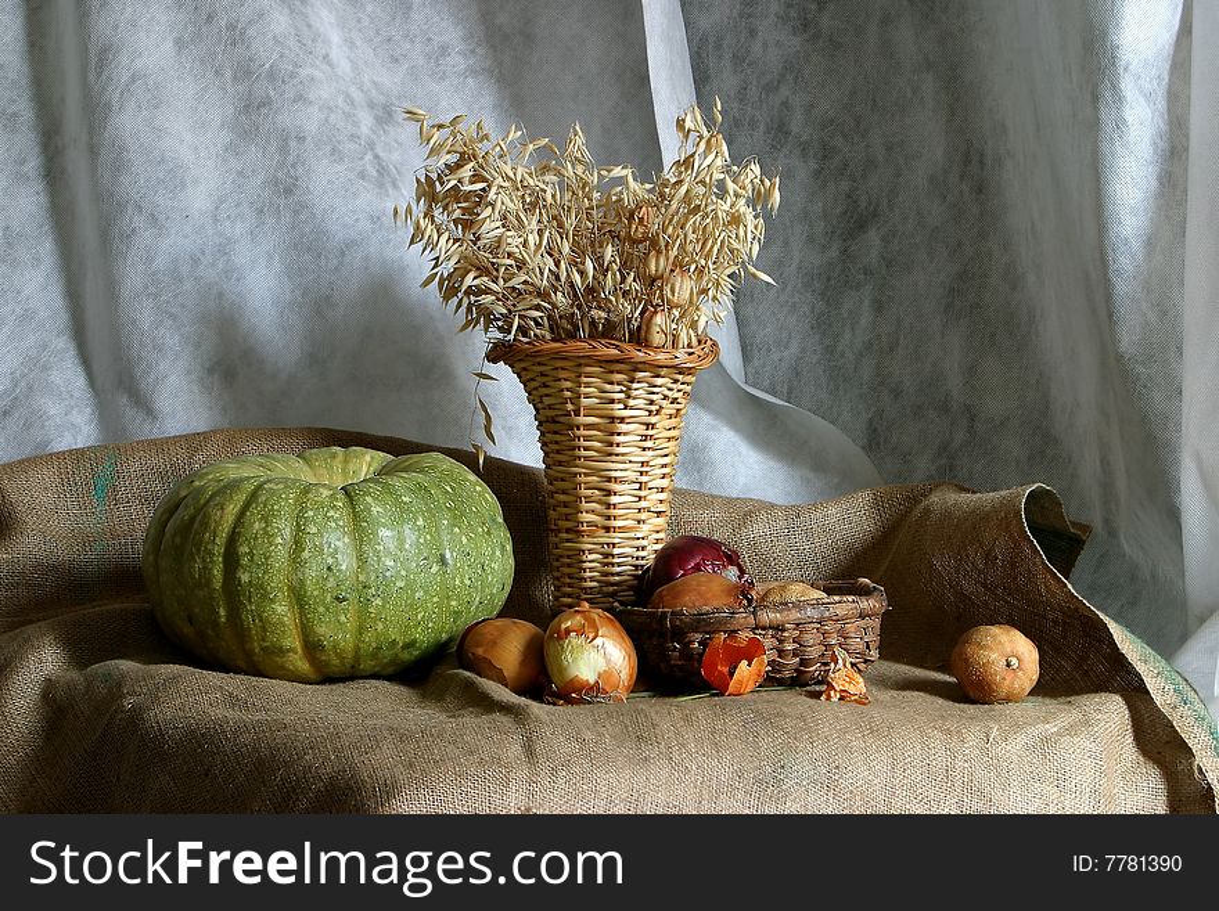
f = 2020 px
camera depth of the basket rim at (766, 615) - 1.35 m.
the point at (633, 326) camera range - 1.48 m.
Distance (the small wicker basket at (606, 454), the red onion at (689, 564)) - 0.11 m.
